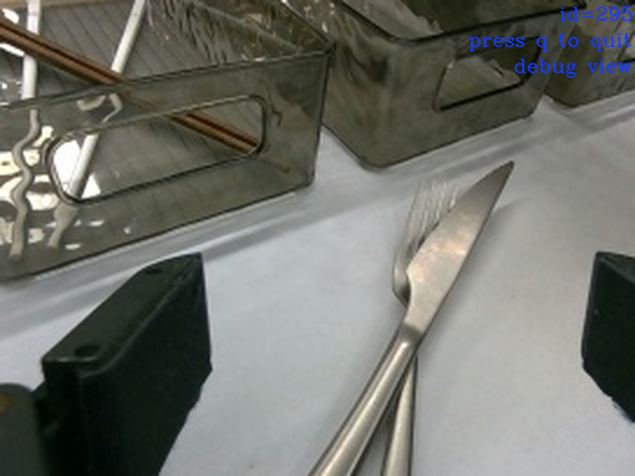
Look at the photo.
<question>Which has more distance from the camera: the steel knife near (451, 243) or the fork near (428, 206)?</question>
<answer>The fork.</answer>
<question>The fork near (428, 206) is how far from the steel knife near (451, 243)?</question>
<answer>5.0 centimeters.</answer>
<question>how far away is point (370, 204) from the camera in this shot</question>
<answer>26.5 centimeters.</answer>
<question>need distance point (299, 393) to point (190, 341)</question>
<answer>11.1 centimeters.</answer>
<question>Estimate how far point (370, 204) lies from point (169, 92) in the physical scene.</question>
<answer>11.7 centimeters.</answer>
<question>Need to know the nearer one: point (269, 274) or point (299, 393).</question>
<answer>Point (299, 393).</answer>
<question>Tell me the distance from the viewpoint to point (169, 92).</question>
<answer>18.8 centimeters.</answer>
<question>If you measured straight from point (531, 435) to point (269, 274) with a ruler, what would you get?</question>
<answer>12.4 centimeters.</answer>
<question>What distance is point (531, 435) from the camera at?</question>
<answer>18.2 centimeters.</answer>
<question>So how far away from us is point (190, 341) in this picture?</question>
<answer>8.4 centimeters.</answer>
